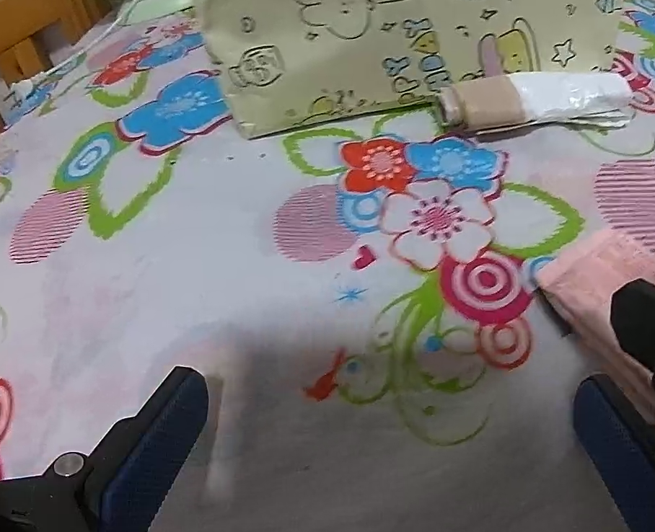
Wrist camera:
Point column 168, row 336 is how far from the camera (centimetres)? The depth is 14.7 centimetres.
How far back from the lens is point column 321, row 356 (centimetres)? Looks like 13.2 centimetres.
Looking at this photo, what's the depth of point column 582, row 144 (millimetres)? That's 168 millimetres.
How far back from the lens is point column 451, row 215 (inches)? 6.1 inches, roughly.
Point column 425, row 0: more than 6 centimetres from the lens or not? yes
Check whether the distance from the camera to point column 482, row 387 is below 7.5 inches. yes
